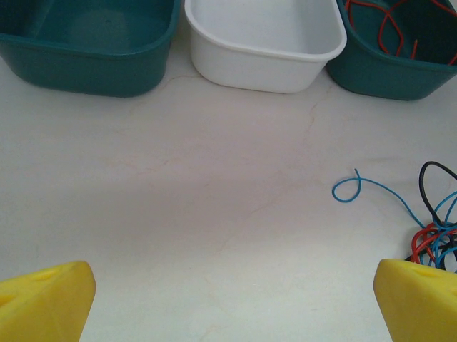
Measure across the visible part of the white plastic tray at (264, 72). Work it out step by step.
Actual span ~ 14.9 cm
Edge pixels: (191, 47), (343, 47)
Apparent span = 343 - 191 = 152 px
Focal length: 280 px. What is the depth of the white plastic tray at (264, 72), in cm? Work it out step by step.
Distance from the camera = focal length * actual span / apparent span = 280 * 14.9 / 152 = 27.4 cm
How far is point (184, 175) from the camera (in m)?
0.247
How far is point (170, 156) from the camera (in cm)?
25.4
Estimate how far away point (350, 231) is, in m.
0.252
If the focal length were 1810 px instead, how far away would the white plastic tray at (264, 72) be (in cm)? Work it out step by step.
Distance from the camera = focal length * actual span / apparent span = 1810 * 14.9 / 152 = 177.4 cm
